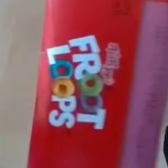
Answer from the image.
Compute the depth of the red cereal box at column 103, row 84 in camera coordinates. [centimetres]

9.8

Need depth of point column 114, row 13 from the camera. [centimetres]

9.7

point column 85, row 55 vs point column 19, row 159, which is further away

point column 19, row 159

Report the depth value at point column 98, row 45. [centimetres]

9.7

